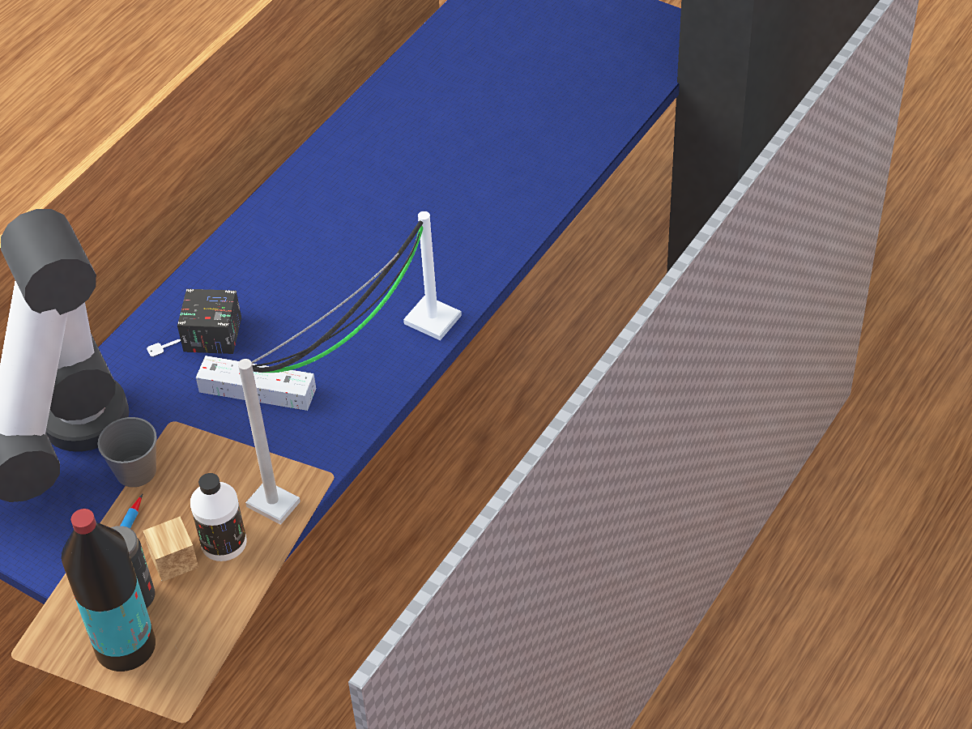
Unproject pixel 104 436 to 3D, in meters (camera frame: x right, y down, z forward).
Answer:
(-0.584, 0.111, 2.868)

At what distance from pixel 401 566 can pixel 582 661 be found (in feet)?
2.654

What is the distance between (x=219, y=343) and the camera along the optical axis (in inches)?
119.98

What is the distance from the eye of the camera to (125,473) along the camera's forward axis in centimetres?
285.3

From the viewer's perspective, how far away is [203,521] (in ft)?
8.932

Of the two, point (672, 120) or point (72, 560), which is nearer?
point (72, 560)

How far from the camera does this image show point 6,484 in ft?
9.088

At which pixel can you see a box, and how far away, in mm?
(268,385), 2967 mm

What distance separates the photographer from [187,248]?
3532mm

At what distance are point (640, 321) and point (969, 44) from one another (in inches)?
99.03

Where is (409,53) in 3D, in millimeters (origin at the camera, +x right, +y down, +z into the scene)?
(-145, -589, 3546)

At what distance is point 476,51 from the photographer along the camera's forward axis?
11.620 ft

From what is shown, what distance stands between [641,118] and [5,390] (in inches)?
50.36

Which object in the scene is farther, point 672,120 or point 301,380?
point 672,120

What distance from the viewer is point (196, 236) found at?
354.2 centimetres

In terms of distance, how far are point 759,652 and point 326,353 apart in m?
1.315

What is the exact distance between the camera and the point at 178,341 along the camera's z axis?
308.4 centimetres

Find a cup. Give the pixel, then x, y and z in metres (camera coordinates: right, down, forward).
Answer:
[130, 450], at (-0.555, 0.134, 2.919)

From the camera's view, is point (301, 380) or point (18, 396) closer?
point (18, 396)
